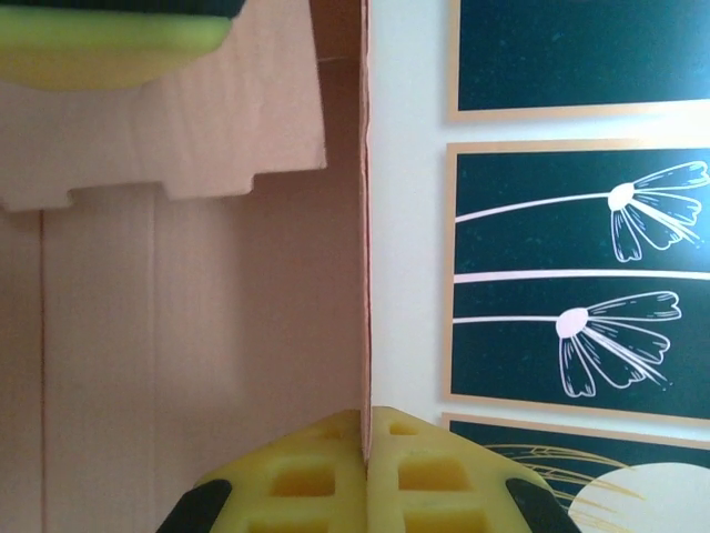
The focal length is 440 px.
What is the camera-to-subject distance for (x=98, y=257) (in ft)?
0.361

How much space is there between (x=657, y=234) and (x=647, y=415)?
22.9cm

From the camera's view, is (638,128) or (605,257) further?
(605,257)

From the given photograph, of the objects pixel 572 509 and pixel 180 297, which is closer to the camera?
pixel 180 297

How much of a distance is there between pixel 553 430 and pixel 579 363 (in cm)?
10.4

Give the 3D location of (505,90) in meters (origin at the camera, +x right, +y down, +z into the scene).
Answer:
(0.150, -0.180, 0.434)

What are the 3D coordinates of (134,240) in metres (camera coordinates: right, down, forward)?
(-0.056, -0.008, 0.110)

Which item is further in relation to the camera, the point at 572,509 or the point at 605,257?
the point at 572,509

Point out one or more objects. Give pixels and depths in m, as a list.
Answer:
- box (201, 333): 0.110 m

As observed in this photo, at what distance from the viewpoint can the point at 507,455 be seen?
0.591 m

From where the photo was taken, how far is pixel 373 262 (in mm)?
530

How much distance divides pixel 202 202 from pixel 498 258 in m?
0.437

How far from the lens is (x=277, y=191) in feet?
0.354

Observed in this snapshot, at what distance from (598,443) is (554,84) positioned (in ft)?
1.434

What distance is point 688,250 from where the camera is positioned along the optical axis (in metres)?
0.448

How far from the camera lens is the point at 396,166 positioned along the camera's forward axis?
0.484 metres

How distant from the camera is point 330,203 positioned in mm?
106

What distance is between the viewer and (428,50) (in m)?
0.436
